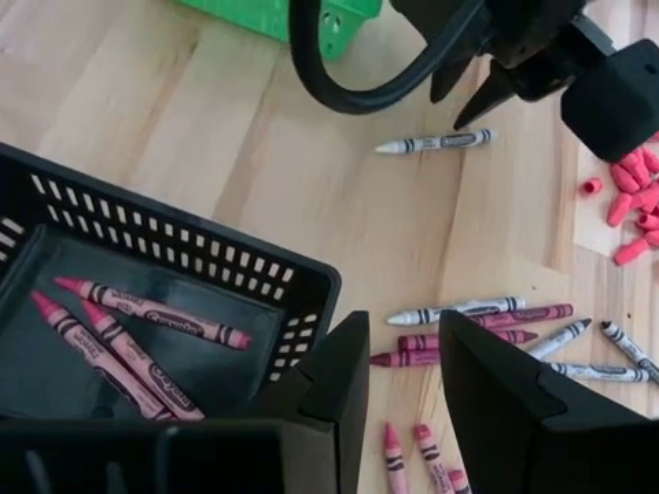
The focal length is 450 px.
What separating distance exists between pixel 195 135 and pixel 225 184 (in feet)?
0.111

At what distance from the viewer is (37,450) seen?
0.121 ft

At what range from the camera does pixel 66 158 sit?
238mm

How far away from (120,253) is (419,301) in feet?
0.531

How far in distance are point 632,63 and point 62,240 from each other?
0.899 feet

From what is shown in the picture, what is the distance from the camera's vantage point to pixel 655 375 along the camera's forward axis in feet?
0.904

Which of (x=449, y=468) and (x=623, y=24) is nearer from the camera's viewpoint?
(x=449, y=468)

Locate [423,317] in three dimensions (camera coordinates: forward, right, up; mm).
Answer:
(250, 54, -40)

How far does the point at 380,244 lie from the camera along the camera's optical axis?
10.42 inches

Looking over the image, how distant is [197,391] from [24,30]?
0.705 feet

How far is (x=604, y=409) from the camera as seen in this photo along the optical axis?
5.8 cm

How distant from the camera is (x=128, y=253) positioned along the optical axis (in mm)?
227

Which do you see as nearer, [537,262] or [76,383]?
[76,383]

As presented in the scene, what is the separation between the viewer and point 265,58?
0.284 m

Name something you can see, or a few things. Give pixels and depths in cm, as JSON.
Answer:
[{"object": "black basket", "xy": [13, 179], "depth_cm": 19.2}]

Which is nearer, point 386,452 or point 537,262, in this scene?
point 386,452

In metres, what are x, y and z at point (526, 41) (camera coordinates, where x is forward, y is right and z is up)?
(0.178, 0.082, 0.085)

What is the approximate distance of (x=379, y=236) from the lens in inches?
10.47
